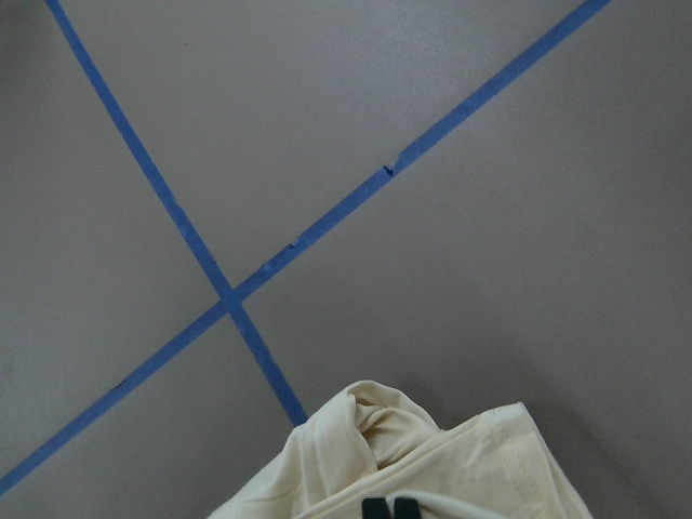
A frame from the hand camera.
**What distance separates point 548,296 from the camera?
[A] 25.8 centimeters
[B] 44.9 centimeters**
A

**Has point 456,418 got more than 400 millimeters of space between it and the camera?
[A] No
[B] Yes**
A

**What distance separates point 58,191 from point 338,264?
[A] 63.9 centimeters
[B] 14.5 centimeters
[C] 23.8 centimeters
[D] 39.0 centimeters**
C

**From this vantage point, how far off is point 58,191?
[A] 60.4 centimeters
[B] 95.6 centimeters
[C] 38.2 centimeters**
C

